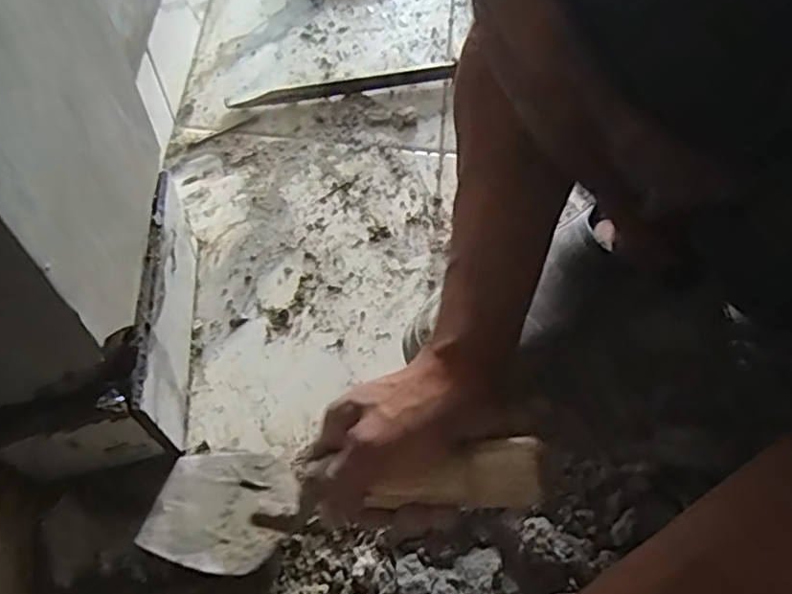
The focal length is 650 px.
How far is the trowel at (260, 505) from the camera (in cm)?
38.6
